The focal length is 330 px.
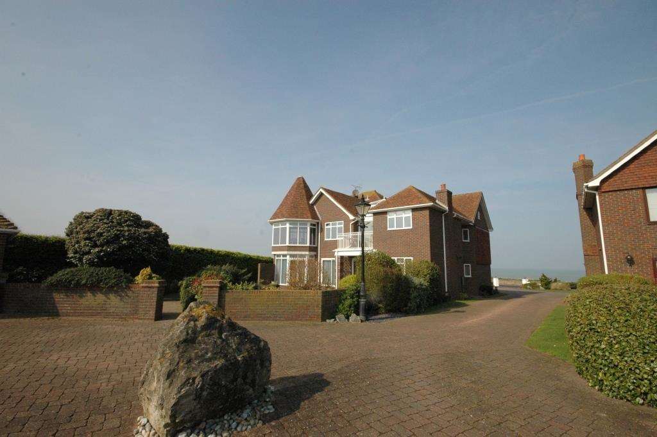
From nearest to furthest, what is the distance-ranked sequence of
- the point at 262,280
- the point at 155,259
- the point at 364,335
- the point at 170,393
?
1. the point at 170,393
2. the point at 364,335
3. the point at 155,259
4. the point at 262,280

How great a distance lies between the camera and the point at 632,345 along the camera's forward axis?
5.19 meters

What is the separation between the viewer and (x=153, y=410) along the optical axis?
3.97 m

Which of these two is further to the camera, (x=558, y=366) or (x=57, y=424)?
(x=558, y=366)

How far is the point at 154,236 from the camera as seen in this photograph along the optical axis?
56.7 ft

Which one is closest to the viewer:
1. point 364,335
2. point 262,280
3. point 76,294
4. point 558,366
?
point 558,366

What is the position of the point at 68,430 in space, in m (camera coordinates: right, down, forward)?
(-3.20, 2.61, 4.02)

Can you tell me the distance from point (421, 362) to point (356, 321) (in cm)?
549

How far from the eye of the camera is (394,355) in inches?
290

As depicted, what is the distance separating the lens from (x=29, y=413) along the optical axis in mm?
4379

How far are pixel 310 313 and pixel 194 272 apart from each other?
560 inches

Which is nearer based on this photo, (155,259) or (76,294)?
(76,294)

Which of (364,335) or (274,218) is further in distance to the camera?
(274,218)

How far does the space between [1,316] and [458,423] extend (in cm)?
1441

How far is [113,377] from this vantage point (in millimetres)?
5805

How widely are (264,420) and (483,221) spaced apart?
30155 millimetres

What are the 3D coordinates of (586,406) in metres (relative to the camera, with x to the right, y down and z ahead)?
(3.97, 2.89, 5.00)

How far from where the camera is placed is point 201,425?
399 centimetres

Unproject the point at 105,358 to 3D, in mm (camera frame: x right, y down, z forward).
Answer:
(-4743, 2976, 6922)

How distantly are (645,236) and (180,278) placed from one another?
24852 mm

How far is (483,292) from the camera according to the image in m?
26.2

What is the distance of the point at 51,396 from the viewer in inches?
193

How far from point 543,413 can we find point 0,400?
787 centimetres
